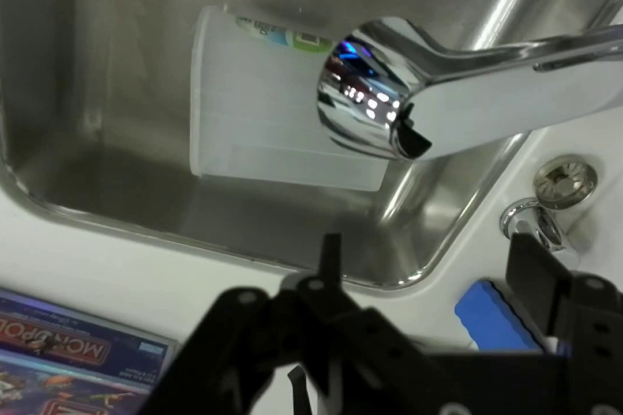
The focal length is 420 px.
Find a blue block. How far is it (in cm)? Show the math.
Pixel: (491, 317)
Endpoints: (474, 343), (514, 311)
Apparent span = √((514 - 474)² + (343 - 311)²) = 51 px
Actual span ≈ 5.9 cm
Depth = focal length · actual span / apparent span = 420 · 5.9 / 51 = 48.6 cm
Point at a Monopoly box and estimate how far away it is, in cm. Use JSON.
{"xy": [60, 340], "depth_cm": 44.0}
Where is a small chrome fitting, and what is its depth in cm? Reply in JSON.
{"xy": [535, 225], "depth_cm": 40.3}
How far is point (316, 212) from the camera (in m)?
0.569
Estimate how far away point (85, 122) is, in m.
0.451
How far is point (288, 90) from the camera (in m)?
0.404
